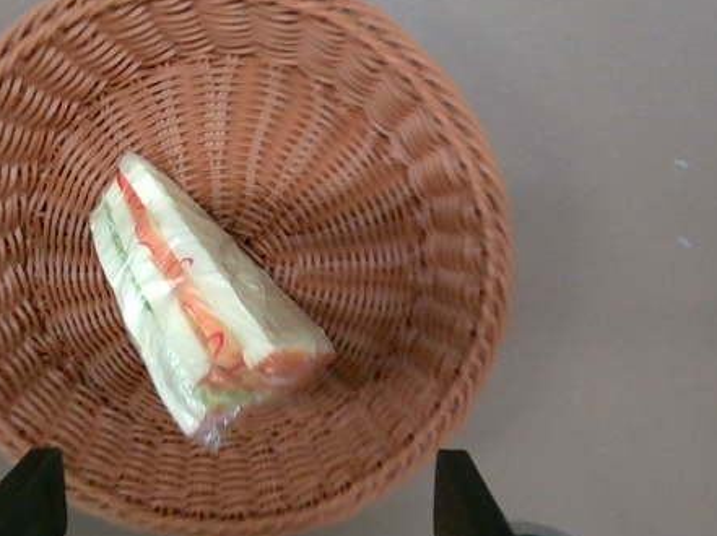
Query: From where the fingers are now, what move reaches the sandwich at [204, 298]? Give all three directions.
Result: left by 2.7 cm / up by 2.0 cm / forward by 9.7 cm
Query: How far to the side of the end effector does the basket at [379, 184] lie?
Result: right by 5.5 cm
Query: How far should I advance the hand so its fingertips are level with the basket at [379, 184]?
Result: 18.6 cm
